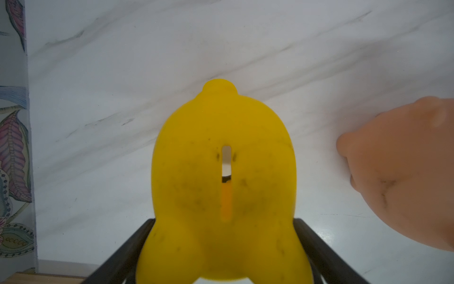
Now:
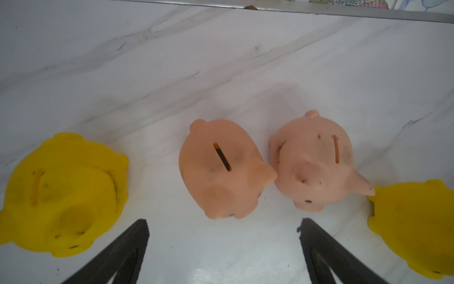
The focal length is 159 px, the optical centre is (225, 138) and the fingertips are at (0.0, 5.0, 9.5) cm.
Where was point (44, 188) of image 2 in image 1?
[242, 188]
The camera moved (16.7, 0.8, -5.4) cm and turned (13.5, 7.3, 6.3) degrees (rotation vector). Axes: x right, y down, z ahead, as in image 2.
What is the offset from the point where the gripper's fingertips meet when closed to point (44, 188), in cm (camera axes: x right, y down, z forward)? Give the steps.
Match in image 1: (242, 188)
Lens distortion: small
Without the rotation = (242, 188) rotated by (-13.5, -7.3, -6.3) degrees = (231, 231)
Shift in x = 231 - 44 = 187 px
Pixels from centre = 231 - 225 = 6 px
Depth = (focal length × move right - pixels from centre × move ahead) / shift = (159 × 16.7 - 6 × (-5.4)) / 187 = (2655.3 - (-32.4)) / 187 = 2687.7 / 187 = 14.4 cm
Right of the camera ≈ -16.4 cm
Down from the camera ≈ 4.3 cm
Offset = (right, down, depth) - fingertips = (-16.4, 4.3, 14.4) - (0.0, 5.0, 9.5) = (-16.4, -0.7, 4.9) cm
Would closing now pinch that exact spot? no
